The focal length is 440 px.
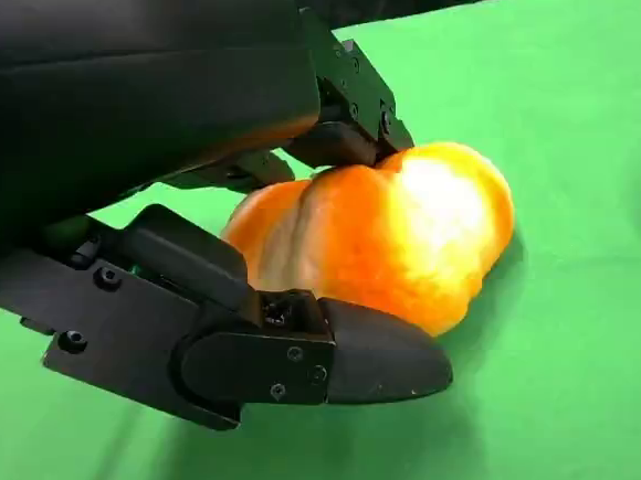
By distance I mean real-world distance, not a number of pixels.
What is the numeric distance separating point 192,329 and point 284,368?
18mm

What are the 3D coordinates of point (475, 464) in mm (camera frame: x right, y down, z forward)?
(39, 57, 107)

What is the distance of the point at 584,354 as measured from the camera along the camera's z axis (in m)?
0.12

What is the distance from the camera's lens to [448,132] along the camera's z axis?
0.24 m

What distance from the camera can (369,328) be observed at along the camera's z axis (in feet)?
0.30

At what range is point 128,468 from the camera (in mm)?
136

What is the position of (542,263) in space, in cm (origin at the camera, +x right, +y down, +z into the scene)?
(7.7, 0.8, 14.9)

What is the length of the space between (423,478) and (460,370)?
0.03 m

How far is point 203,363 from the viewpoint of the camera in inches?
3.07

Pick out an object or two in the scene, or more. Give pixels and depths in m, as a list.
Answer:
- roll [399, 238]: 0.116 m

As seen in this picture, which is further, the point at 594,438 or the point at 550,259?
the point at 550,259

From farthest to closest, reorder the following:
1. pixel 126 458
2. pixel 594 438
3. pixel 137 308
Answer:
1. pixel 126 458
2. pixel 594 438
3. pixel 137 308

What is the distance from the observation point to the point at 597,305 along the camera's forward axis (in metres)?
0.13

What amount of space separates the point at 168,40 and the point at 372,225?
0.07 meters

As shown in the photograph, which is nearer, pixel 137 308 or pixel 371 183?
pixel 137 308

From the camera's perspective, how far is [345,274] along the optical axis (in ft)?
0.37

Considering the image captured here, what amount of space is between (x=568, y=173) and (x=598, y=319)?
7.9cm

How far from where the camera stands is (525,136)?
213mm
